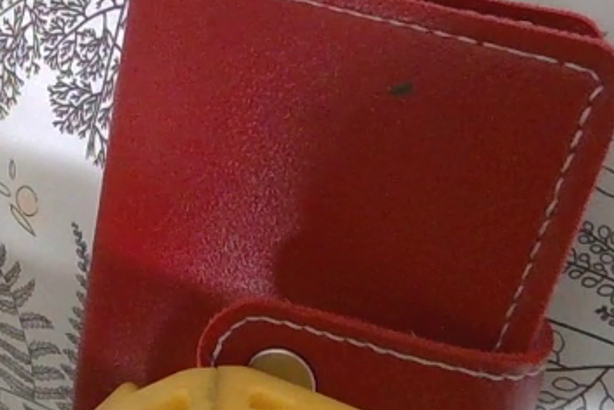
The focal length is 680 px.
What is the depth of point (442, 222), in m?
0.087
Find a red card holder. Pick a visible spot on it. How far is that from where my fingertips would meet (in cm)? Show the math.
Where the fingertips would meet: pixel (217, 400), depth: about 9.3 cm
Red card holder: pixel (353, 168), depth: about 9.3 cm
Ahead = object depth - fingertip depth = 9.3 - 9.3 = 0.0 cm
Right of the fingertips: about 1.8 cm
Down from the fingertips: about -3.2 cm
Straight-line distance = sqrt(ahead^2 + right^2 + down^2) = sqrt(0.0^2 + 1.8^2 + (-3.2)^2) = 3.7 cm
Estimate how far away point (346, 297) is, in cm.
9.6
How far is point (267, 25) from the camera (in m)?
0.098
